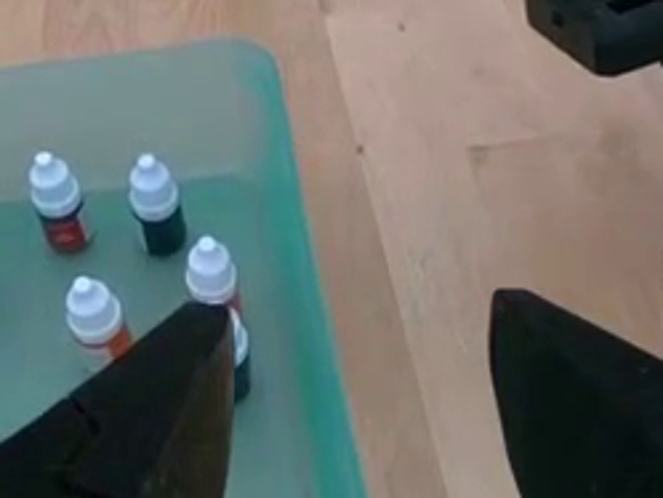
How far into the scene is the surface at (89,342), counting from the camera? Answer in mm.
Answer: 291 millimetres
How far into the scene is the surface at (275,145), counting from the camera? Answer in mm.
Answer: 366 millimetres
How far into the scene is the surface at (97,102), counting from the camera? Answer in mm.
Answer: 328 millimetres
